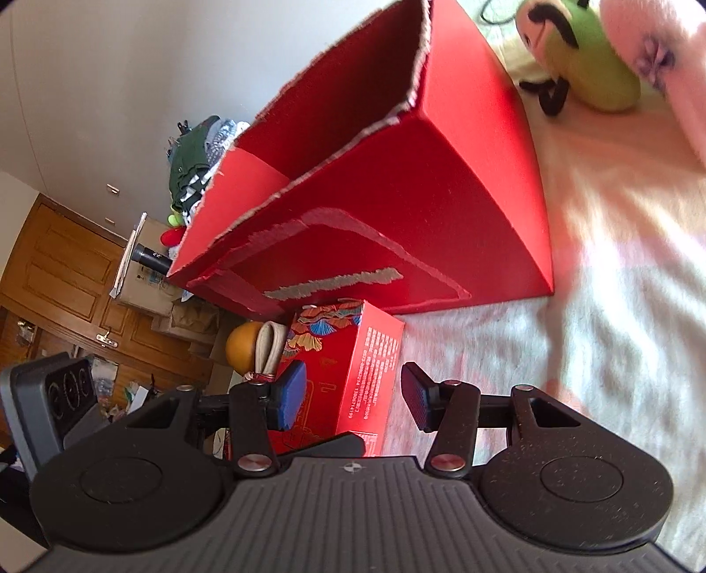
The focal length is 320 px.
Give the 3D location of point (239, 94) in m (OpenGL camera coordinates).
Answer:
(-0.322, 0.538, -0.773)

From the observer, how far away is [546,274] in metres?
0.144

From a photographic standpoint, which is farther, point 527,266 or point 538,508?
point 527,266

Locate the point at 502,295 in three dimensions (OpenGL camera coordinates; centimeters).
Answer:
(8.1, -0.5, -16.7)

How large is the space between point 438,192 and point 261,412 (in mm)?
88

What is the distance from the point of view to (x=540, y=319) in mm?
155

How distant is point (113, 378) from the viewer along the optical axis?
2.022 m

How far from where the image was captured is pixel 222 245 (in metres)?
0.179

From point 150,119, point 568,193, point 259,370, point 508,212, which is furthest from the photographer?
point 150,119

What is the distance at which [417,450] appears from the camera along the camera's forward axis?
6.87 inches

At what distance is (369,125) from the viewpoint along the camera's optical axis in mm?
301

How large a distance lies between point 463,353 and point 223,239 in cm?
15.1

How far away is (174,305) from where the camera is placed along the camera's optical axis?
1.181 metres

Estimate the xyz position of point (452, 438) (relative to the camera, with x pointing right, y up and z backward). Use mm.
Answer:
(21, -33, -64)

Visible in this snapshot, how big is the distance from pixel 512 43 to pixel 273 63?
61.8 cm

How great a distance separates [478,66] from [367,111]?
0.538 feet

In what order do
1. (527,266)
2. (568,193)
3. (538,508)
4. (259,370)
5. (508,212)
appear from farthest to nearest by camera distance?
1. (259,370)
2. (568,193)
3. (527,266)
4. (508,212)
5. (538,508)

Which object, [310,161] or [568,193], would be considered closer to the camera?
[568,193]

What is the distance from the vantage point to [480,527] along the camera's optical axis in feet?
0.125

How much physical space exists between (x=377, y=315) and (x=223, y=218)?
0.223 meters

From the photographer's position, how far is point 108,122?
90.7cm

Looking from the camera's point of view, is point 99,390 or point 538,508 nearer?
point 538,508

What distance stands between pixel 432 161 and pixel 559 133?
168 millimetres
